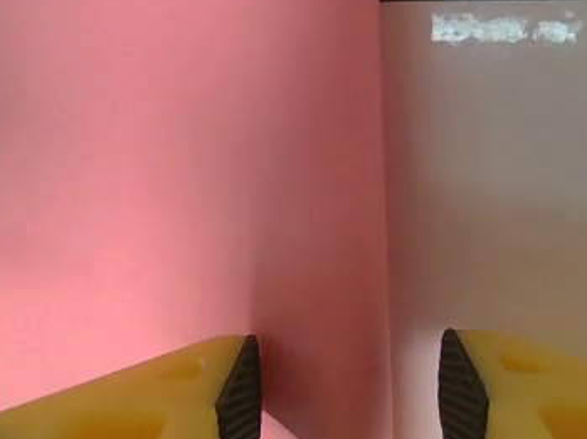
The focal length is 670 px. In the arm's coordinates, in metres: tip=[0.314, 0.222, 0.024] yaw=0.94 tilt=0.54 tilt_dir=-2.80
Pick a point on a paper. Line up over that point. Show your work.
Paper: pixel (153, 96)
Where the gripper would land: (357, 359)
Gap right in the image ~ -0.035 m
Gap up in the image ~ 0.036 m
Image right, in the arm's axes = (cos(yaw), sin(yaw)) = (cos(0.94), sin(0.94)) = (0.590, 0.808)
Image up, in the arm's axes = (-sin(yaw), cos(yaw)) = (-0.808, 0.590)
Move = gap right * image right + gap up * image up = -0.035 * (0.590, 0.808) + 0.036 * (-0.808, 0.590) = (-0.050, -0.007) m
Goal = tip + move = (0.314, 0.222) + (-0.050, -0.007) = (0.264, 0.215) m
Distance to move = sqrt((-0.050)**2 + (-0.007)**2) = 0.050 m
Lined up already (within 0.02 m)? 0.050 >= 0.02, so no
